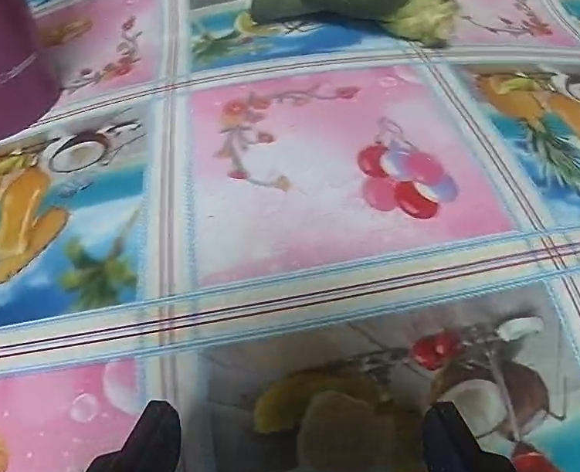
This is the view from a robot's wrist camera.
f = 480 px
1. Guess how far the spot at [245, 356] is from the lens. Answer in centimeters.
15.0 cm
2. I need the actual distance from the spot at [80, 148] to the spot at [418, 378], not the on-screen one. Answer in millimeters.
195 mm
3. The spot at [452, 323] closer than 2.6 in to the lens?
no
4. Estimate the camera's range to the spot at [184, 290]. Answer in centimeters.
16.8 cm
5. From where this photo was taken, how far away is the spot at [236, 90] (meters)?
0.246 m
